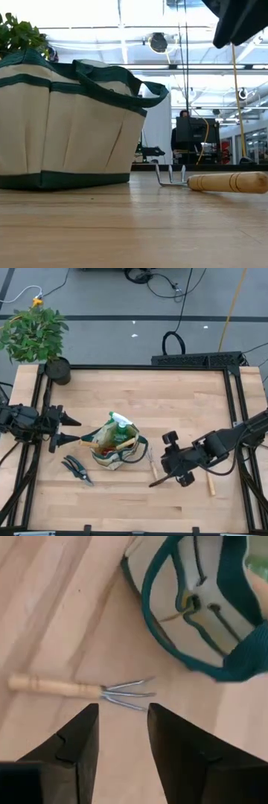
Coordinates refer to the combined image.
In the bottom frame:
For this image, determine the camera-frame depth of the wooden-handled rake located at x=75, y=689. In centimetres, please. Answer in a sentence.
The estimated depth of the wooden-handled rake located at x=75, y=689 from the camera is 25 centimeters.
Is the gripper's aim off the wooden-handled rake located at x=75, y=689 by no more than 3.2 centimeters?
no
